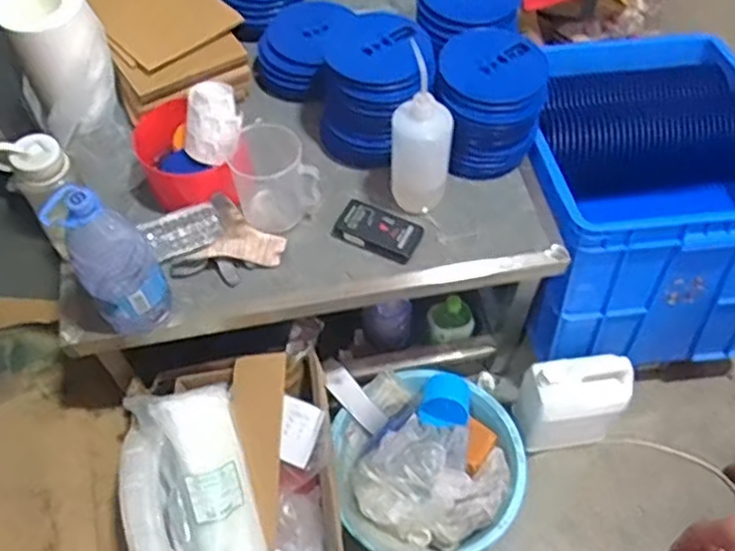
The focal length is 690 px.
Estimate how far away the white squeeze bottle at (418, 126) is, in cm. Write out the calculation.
Endpoints: (414, 37), (411, 214)
Physical size ≈ 26.4 cm
Apparent size = √((414 − 411)² + (214 − 37)²) = 177 px
Depth = focal length × physical size / apparent size = 690 × 26.4 / 177 = 102.9 cm
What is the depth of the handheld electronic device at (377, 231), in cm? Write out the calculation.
Endpoints: (339, 216), (417, 247)
Physical size ≈ 13.2 cm
Apparent size = √((417 − 339)² + (247 − 216)²) = 84 px
Depth = focal length × physical size / apparent size = 690 × 13.2 / 84 = 108.4 cm
